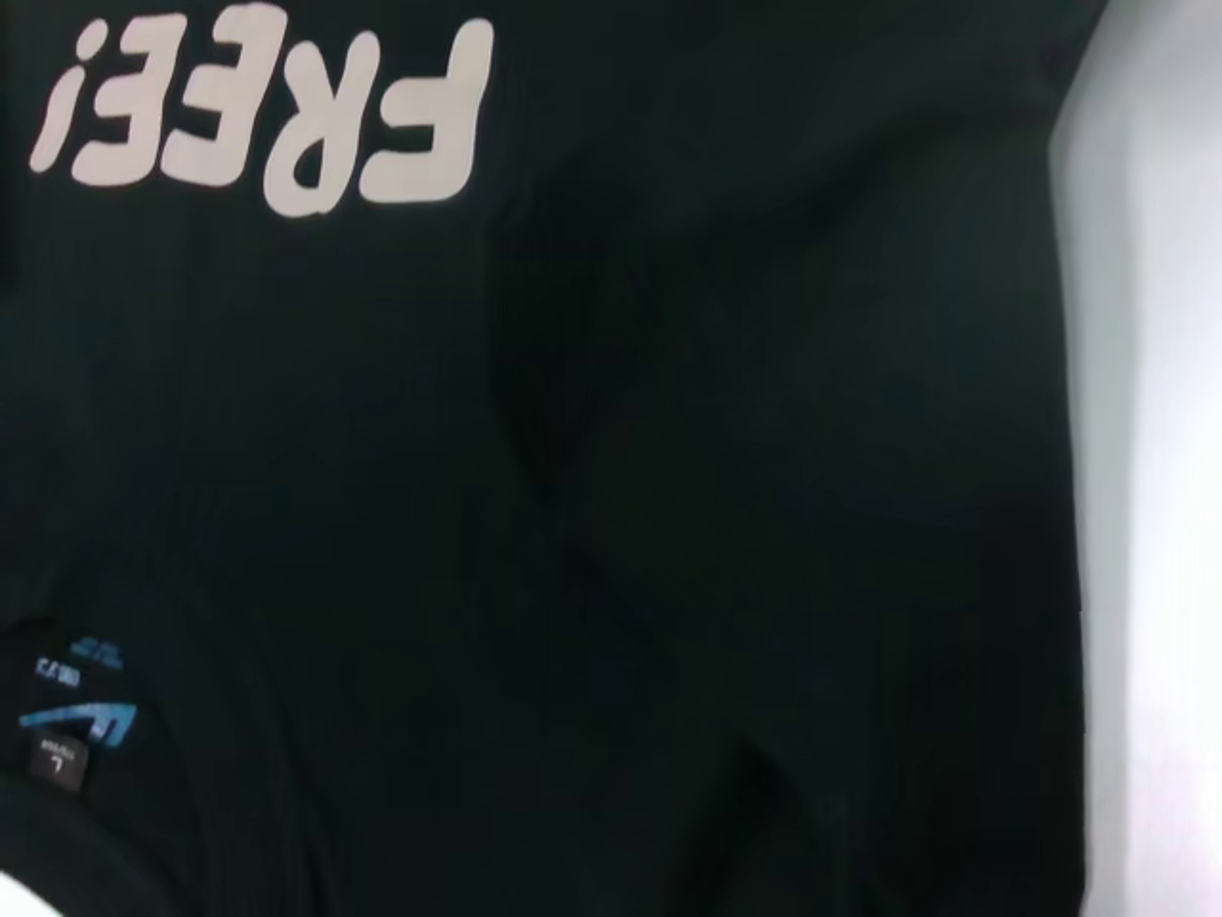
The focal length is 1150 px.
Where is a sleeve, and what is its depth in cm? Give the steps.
Location: (812, 472)
Edge pixels: (547, 450), (1070, 458)
Apparent size = √((1070 - 547)² + (458 - 450)²) = 523 px
Actual size ≈ 10.6 cm
Depth = focal length × actual size / apparent size = 1150 × 10.6 / 523 = 23.3 cm
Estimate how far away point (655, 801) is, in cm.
22.2
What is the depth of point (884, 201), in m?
0.228
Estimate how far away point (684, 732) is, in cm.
22.3
